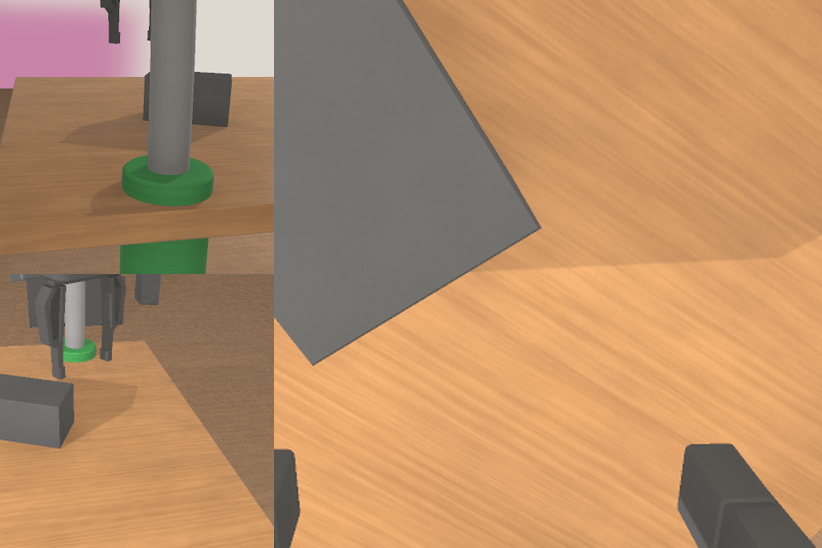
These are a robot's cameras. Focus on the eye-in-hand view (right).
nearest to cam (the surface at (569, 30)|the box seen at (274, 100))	box seen at (274, 100)
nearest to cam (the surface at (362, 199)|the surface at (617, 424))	surface at (362, 199)
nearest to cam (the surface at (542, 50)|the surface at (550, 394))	surface at (542, 50)
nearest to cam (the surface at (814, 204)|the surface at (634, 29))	surface at (634, 29)
